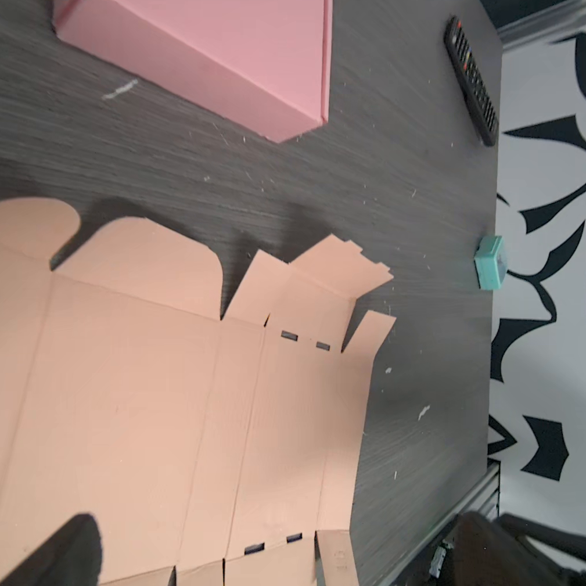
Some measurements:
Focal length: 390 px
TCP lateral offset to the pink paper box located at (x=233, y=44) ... Left 17 millimeters
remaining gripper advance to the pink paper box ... 172 millimeters
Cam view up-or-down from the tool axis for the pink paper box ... Up
